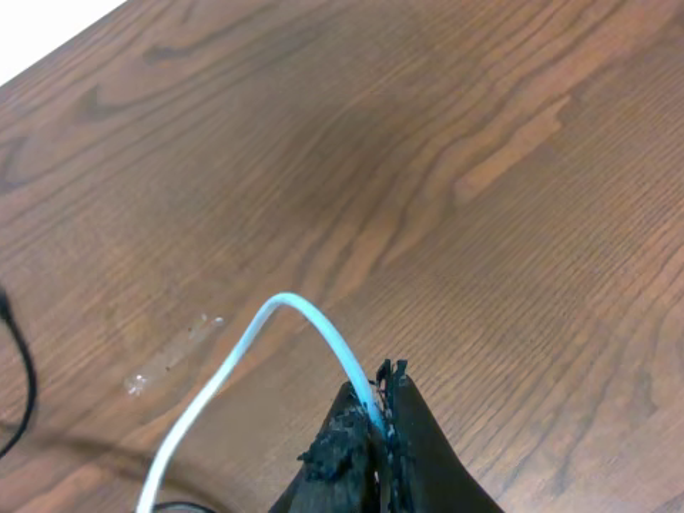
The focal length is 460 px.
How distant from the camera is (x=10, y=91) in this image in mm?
433

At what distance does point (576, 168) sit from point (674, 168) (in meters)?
0.07

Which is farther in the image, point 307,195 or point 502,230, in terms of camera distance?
point 307,195

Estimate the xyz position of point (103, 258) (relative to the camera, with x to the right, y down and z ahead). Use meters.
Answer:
(-0.186, 0.002, 0.371)

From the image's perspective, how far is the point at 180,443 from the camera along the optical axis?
0.32m

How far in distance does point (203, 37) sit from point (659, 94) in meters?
0.38

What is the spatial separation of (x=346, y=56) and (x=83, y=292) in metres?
0.28

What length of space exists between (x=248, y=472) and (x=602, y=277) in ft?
0.90

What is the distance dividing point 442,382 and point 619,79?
271mm

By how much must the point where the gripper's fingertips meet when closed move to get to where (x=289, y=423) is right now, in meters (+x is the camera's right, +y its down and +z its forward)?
(-0.040, 0.079, 0.220)

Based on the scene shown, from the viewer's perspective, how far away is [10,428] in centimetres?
34.4

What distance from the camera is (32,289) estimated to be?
0.37 metres

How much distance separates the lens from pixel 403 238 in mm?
337

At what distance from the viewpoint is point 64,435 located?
0.34m

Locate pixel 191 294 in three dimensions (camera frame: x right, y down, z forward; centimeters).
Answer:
(-11.2, 2.8, 35.1)

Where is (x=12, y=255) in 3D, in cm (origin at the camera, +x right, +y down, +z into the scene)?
(-26.6, -0.1, 38.4)

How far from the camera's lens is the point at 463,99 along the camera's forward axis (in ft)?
1.19

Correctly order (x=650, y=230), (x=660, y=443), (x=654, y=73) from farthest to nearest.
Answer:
(x=654, y=73) → (x=650, y=230) → (x=660, y=443)

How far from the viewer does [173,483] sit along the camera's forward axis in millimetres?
315

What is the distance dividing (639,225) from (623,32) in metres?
0.17

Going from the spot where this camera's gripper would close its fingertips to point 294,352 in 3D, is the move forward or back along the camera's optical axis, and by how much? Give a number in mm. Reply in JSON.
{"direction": "forward", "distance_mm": 232}

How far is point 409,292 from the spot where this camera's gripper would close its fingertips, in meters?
0.23

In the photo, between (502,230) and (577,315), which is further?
(502,230)

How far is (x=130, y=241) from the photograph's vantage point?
0.37 metres

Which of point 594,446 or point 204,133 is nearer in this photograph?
point 594,446

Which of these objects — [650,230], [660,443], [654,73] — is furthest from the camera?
[654,73]

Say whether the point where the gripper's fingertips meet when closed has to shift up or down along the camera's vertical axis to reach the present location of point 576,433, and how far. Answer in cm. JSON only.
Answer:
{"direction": "down", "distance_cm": 7.8}
